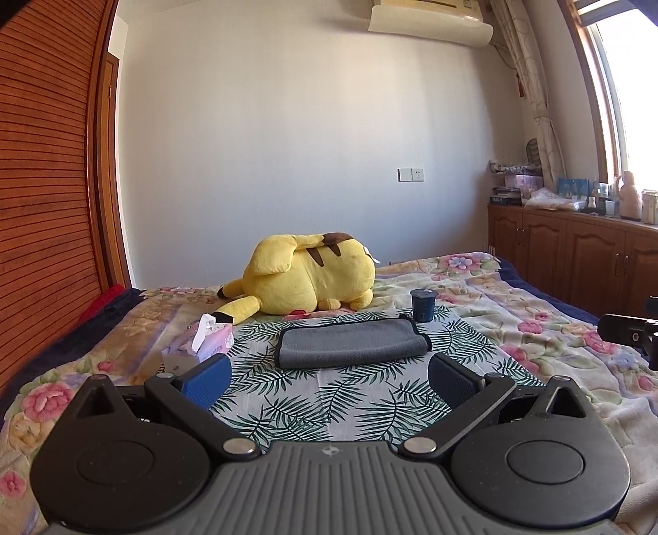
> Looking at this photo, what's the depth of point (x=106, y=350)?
Approx. 560 millimeters
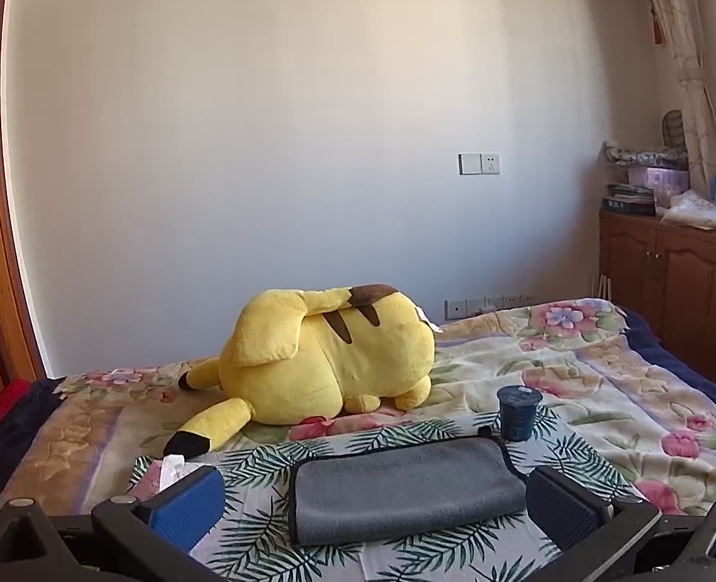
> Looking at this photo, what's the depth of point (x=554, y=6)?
Approx. 1616 millimeters
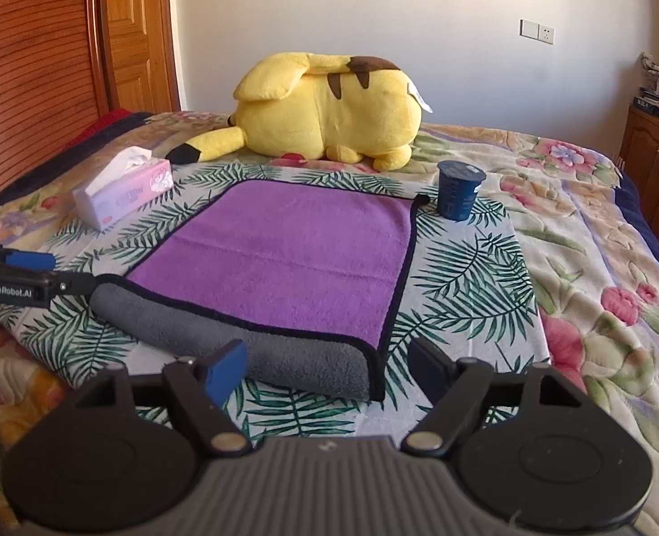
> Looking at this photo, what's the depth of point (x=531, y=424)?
Approx. 55 millimeters
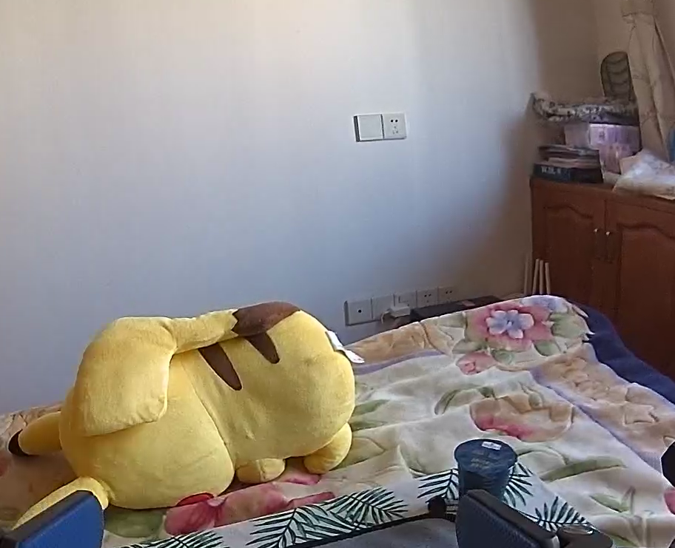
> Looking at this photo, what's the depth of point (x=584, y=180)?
Approx. 1666 millimeters
